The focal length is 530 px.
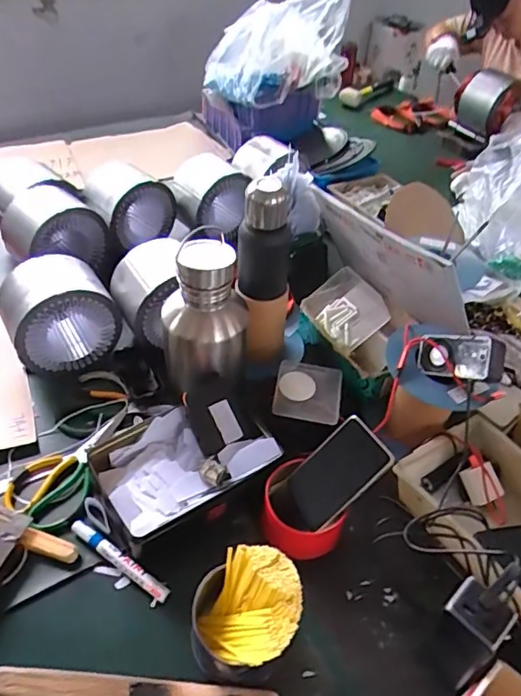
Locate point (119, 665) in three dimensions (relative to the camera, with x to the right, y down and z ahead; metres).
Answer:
(-0.145, 0.324, 0.541)

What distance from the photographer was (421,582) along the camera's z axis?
2.050 ft

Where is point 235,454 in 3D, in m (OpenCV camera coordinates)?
(-0.032, 0.138, 0.684)

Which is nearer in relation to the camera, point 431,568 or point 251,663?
point 251,663

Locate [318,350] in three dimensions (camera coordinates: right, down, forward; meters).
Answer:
(0.092, 0.004, 0.833)

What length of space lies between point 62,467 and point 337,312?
472 millimetres

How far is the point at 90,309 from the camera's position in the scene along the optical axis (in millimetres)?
772

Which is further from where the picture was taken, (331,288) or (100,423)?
(331,288)

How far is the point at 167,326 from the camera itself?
0.73m

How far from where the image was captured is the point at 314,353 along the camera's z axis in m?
0.83

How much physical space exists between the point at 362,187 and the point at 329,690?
0.99 meters

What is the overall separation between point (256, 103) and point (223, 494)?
3.241 feet

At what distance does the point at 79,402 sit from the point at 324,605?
0.43 metres

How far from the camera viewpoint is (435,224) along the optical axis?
1133 millimetres

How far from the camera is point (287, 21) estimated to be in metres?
1.32

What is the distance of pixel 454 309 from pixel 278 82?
806 mm

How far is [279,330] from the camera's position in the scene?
0.86 metres

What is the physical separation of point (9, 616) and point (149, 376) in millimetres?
358

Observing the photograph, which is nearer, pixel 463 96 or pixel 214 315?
pixel 214 315

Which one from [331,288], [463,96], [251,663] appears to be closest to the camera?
[251,663]

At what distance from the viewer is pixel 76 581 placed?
1.979 ft

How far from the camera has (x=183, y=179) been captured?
3.616 ft

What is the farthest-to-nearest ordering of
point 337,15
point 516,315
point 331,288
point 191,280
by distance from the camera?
1. point 337,15
2. point 516,315
3. point 331,288
4. point 191,280
